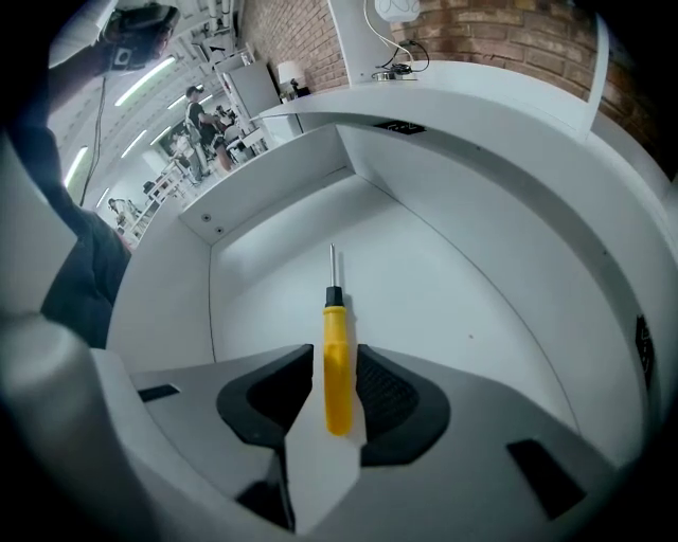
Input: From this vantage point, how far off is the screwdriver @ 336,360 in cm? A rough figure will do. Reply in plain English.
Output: About 11 cm from the camera.
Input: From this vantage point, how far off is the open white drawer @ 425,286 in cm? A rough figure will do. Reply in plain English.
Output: About 13 cm from the camera.
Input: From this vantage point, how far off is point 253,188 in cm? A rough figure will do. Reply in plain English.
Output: About 23 cm from the camera.
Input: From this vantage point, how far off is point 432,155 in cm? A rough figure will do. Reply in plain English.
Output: About 11 cm from the camera.
